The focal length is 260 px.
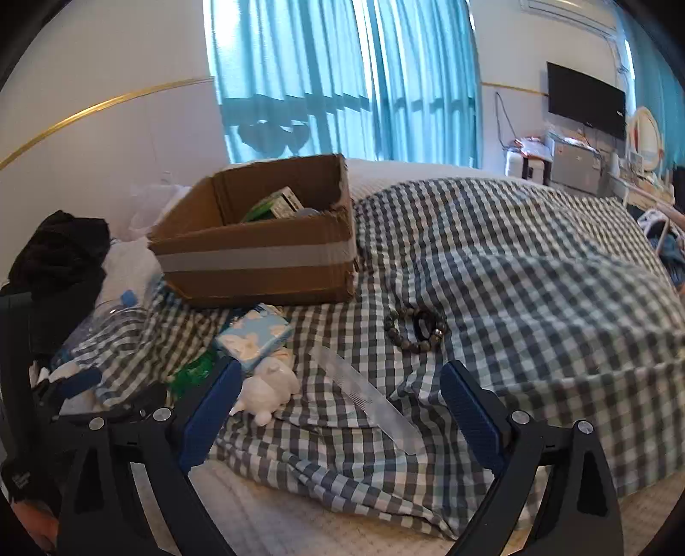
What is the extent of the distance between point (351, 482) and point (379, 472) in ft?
0.08

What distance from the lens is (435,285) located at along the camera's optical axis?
307 mm

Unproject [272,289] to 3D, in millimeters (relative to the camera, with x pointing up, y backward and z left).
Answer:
(-4, -338, 90)

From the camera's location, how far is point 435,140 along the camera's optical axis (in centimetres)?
192.1

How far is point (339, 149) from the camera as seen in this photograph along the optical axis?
1693 mm

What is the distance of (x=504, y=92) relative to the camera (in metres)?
1.30

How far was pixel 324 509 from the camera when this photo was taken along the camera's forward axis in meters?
0.16

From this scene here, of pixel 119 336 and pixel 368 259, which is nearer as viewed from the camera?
pixel 119 336

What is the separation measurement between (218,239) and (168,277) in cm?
12.0

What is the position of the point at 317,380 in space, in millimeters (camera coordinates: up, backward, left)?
(-99, -266, 26)

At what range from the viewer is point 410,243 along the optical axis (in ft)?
1.37

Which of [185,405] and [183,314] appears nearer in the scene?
[185,405]

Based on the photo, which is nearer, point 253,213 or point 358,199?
point 253,213

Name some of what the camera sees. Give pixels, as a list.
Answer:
- clear comb [364,398]

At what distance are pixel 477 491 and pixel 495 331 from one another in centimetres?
14.0

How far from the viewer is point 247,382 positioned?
9.39 inches

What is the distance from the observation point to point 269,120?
3.676 feet

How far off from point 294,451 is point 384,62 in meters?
2.58
